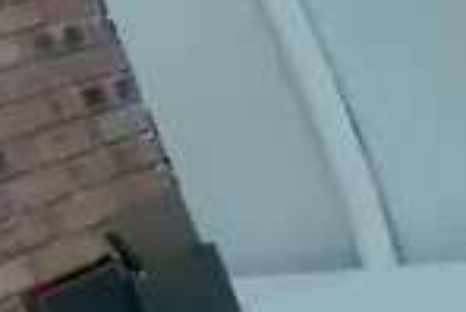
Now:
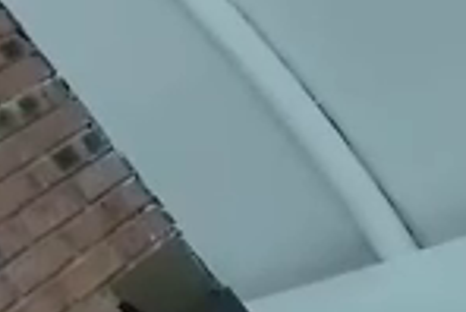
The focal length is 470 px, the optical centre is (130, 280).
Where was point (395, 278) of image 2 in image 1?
[370, 285]
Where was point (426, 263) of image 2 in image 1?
[403, 278]
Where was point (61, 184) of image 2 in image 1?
[82, 119]
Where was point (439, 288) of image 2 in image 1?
[408, 299]
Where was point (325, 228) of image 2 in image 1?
[320, 224]
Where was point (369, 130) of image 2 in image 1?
[386, 142]
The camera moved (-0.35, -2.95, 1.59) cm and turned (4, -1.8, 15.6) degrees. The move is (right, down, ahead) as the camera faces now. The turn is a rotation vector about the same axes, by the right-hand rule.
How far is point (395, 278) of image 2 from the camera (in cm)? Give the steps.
In image 1: (370, 285)
Lens distortion: too large to triangulate
Depth: about 40.6 cm
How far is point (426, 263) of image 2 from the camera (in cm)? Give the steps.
In image 1: (403, 278)
Lens distortion: too large to triangulate
Depth: about 38.6 cm
